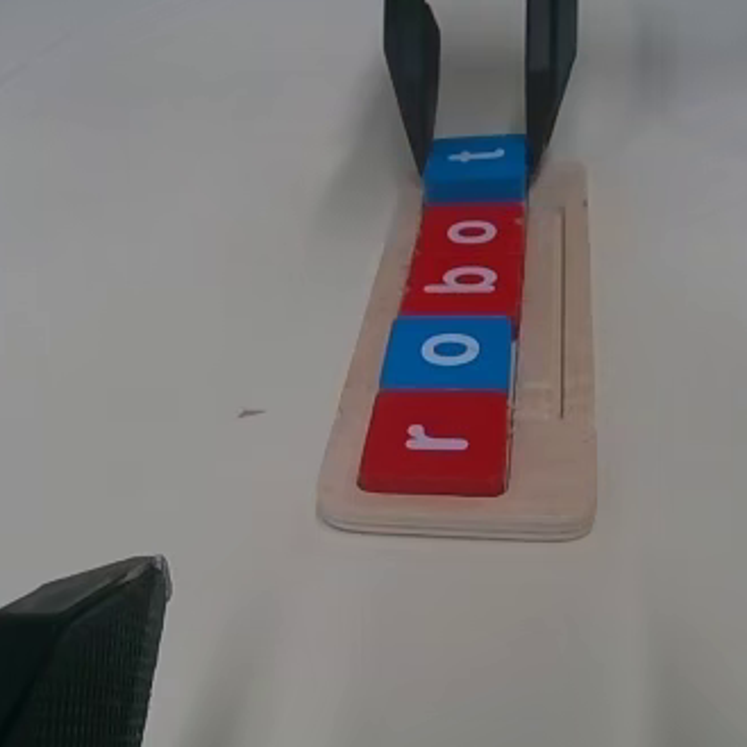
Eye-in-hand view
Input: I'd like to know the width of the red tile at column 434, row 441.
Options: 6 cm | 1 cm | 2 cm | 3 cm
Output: 3 cm
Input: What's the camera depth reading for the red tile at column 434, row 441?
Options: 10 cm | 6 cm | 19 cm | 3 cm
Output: 19 cm
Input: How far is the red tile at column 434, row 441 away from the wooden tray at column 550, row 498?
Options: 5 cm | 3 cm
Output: 3 cm
